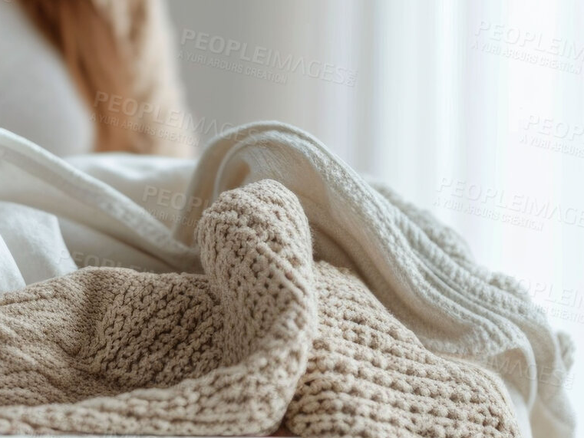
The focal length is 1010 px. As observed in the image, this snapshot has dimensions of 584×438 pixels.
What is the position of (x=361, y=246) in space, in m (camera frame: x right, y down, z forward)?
(0.04, 0.01, 0.55)

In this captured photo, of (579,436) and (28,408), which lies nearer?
(28,408)

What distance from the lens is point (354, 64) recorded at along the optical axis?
4.46ft

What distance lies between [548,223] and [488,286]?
381 mm

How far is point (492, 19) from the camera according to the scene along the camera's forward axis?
1.02 meters

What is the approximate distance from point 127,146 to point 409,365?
63cm

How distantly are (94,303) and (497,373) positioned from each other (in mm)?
216

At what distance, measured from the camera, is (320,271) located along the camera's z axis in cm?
52

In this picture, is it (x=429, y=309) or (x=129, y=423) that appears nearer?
(x=129, y=423)

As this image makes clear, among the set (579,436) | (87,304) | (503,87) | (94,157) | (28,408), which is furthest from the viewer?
(503,87)

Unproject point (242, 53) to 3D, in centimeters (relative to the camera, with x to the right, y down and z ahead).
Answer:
(-8, -25, 158)

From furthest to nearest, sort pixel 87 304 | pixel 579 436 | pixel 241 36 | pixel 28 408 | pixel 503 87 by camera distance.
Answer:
pixel 241 36 > pixel 503 87 > pixel 579 436 > pixel 87 304 > pixel 28 408

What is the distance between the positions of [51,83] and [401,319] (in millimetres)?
528

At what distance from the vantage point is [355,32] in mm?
1353

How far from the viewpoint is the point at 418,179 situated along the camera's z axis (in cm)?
119

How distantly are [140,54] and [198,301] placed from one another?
2.03 ft

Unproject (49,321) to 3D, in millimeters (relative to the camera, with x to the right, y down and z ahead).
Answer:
(-119, 50, 487)

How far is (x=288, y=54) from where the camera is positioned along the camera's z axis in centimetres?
152

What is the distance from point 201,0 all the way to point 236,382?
1225 millimetres

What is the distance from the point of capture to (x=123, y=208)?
0.60m

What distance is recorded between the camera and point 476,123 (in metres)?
1.05

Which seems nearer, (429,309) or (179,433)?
(179,433)

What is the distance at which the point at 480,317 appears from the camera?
0.54m
